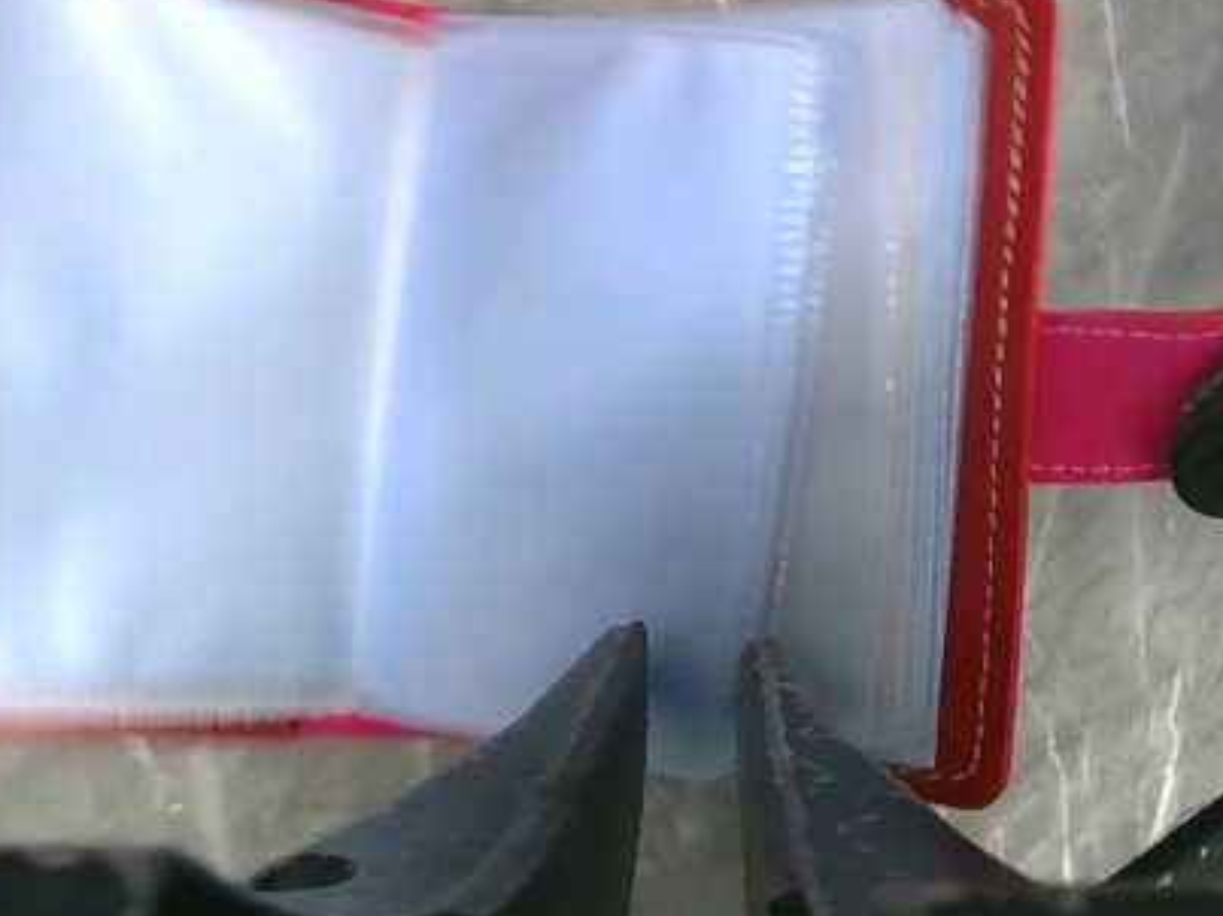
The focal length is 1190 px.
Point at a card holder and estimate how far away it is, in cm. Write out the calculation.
Position in the image: (459, 344)
Edges: (398, 730), (444, 16)
Apparent span = √((444 − 398)² + (730 − 16)²) = 715 px
True span ≈ 9.9 cm
Depth = focal length × true span / apparent span = 1190 × 9.9 / 715 = 16.5 cm
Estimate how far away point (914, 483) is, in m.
0.15
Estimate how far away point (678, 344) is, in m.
0.15
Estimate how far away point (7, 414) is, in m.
0.14
